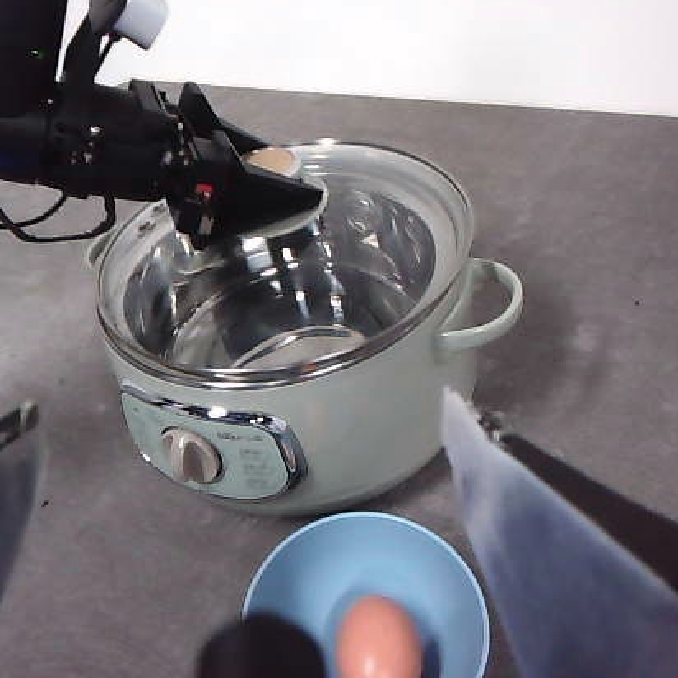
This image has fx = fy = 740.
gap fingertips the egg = 28.7 cm
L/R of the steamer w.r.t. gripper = Right
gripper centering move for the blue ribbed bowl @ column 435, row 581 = Right 9.9 cm and down 21.9 cm
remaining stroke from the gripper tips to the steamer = 23.9 cm
